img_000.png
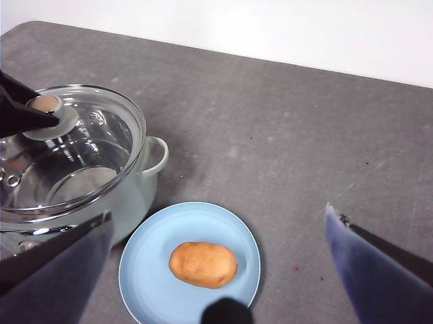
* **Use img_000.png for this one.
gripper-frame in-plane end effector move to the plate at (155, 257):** left: 0.099 meters, down: 0.231 meters
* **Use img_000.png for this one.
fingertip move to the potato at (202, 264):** left: 0.025 meters, down: 0.201 meters, forward: 0.211 meters
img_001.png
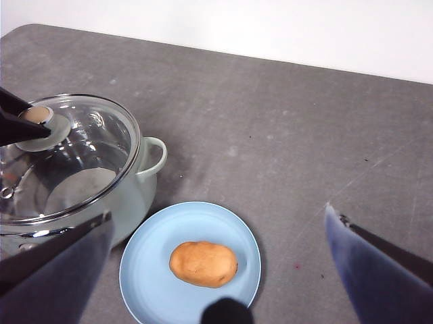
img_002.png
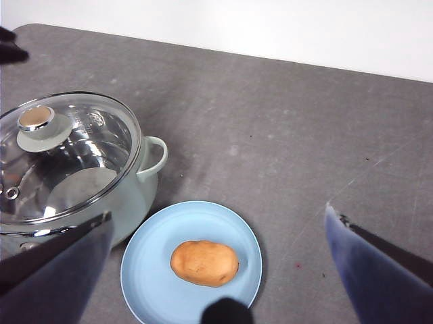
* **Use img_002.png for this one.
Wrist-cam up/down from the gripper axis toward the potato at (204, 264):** down
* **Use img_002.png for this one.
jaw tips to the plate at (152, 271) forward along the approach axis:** 0.245 meters
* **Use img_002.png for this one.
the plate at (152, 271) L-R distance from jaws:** left: 0.101 meters
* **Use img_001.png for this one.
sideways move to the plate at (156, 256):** left: 0.098 meters
